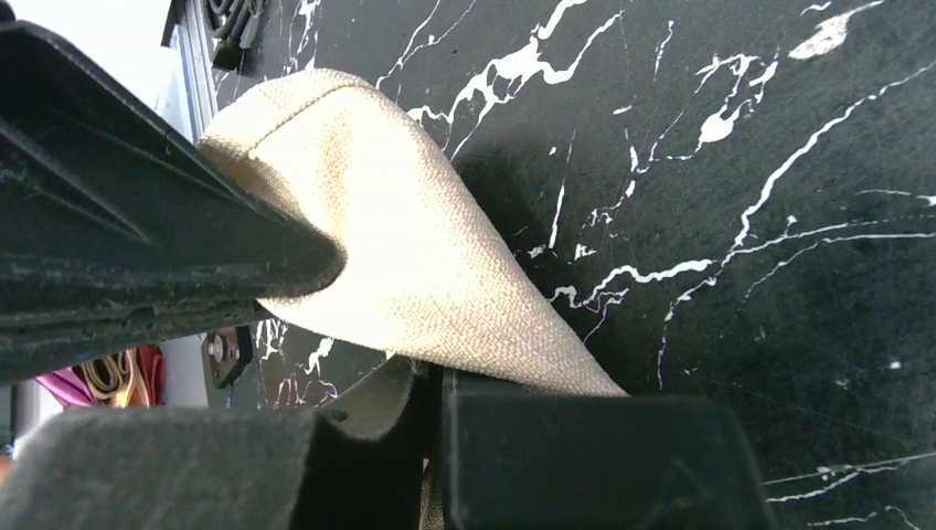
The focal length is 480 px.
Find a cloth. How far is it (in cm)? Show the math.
Pixel: (431, 298)
Edge pixels: (318, 331), (479, 209)
Size in pixels = sqrt((479 - 318)**2 + (331 - 209)**2) = 202 px
Real size ~ 4.6 cm
Depth = focal length * real size / size in pixels = 480 * 4.6 / 202 = 10.9 cm
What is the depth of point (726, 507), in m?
0.029
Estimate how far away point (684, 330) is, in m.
0.105
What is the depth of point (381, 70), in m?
0.197
